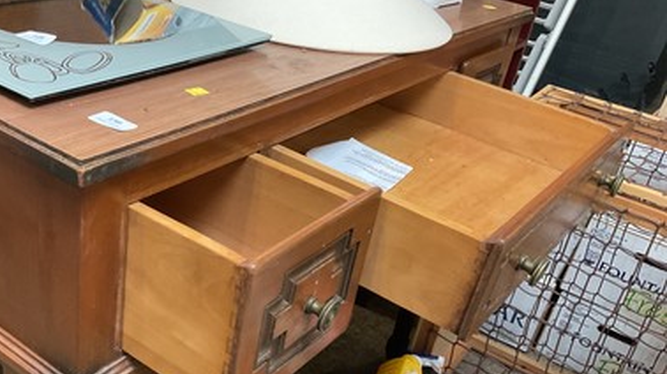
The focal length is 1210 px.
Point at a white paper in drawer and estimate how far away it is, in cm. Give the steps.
Position in the image: (362, 163)
Opposite edges: (309, 150), (404, 175)
Span in pixels = √((404 - 309)² + (175 - 150)²) = 98 px
True span ≈ 14.4 cm
Depth = focal length × true span / span in pixels = 1210 × 14.4 / 98 = 177.8 cm
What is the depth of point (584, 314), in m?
2.398
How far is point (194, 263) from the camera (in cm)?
135.0
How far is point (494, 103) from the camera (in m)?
1.859
